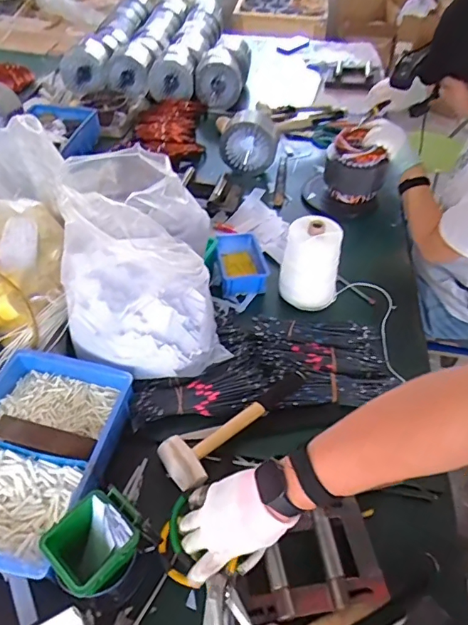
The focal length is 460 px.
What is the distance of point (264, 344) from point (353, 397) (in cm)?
18.5

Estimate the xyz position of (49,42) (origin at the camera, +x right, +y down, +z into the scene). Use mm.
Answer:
(-883, -1291, 2205)

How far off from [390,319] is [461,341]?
17.86 inches

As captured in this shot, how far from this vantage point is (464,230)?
3.312ft

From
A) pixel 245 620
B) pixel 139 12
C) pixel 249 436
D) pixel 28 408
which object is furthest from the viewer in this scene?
pixel 139 12

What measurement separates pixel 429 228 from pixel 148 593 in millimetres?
924

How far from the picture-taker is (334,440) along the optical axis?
45.7 cm

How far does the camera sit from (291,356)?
2.678ft

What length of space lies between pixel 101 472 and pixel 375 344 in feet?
1.69

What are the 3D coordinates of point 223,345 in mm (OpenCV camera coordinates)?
(-19, 60, 835)

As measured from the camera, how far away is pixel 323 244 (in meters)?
0.85

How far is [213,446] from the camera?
717 mm

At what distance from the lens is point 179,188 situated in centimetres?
78.8

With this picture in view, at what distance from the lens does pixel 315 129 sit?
4.984ft

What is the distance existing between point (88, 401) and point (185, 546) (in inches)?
10.73

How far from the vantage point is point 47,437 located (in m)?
0.64

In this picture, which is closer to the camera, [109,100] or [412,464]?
[412,464]

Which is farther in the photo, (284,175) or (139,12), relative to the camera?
(139,12)

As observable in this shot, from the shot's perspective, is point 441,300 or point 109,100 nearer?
point 441,300

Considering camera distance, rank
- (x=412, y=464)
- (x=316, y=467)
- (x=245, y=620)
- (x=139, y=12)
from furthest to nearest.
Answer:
(x=139, y=12) > (x=245, y=620) > (x=316, y=467) > (x=412, y=464)

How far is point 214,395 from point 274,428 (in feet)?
0.40

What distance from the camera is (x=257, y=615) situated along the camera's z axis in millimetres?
570

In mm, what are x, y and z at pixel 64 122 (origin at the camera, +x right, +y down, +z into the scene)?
(-524, -588, 1426)
